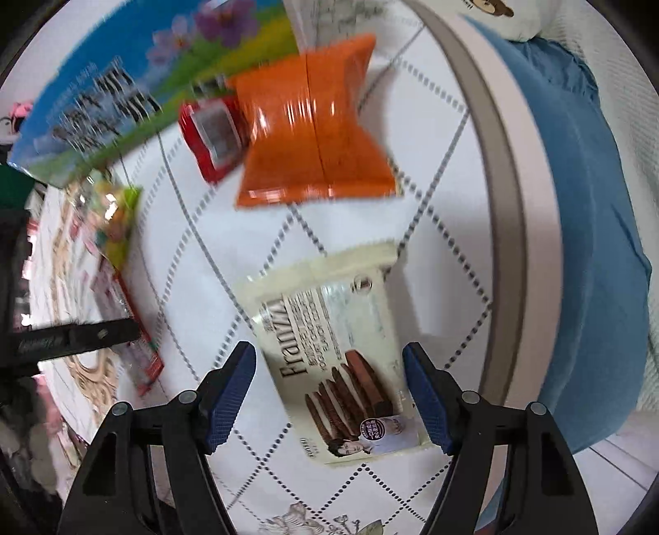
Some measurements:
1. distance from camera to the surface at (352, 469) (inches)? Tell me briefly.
Seen from the camera, the surface at (352, 469) lies at a depth of 5.5 inches.
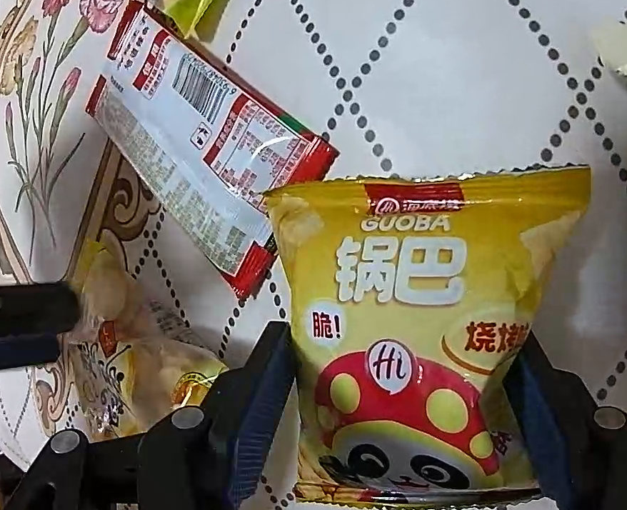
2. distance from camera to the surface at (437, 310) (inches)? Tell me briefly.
Seen from the camera, the surface at (437, 310) lies at a depth of 3.4 inches.
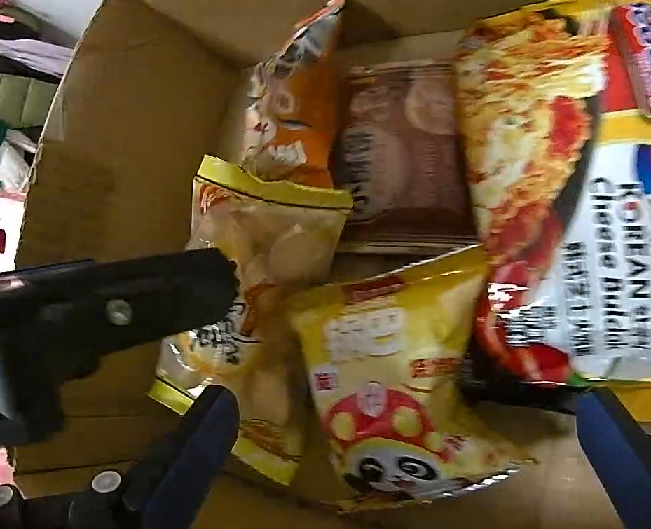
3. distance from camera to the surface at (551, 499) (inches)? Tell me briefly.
Seen from the camera, the surface at (551, 499) lies at a depth of 4.8 inches.
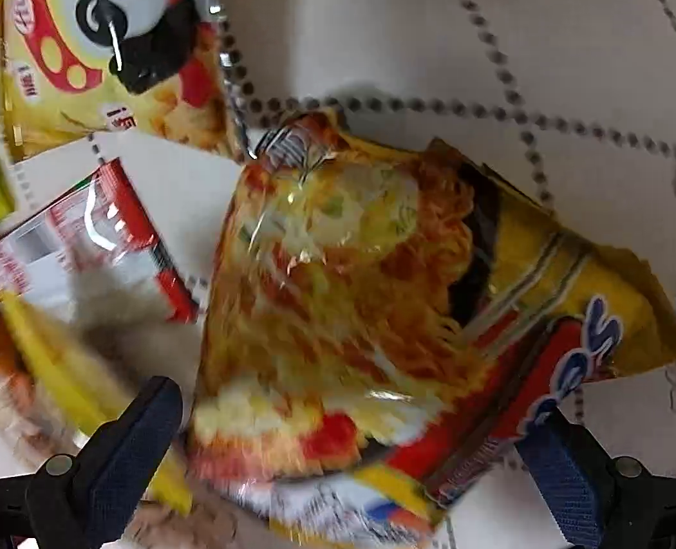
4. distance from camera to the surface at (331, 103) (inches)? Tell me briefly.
Seen from the camera, the surface at (331, 103) lies at a depth of 5.0 inches.
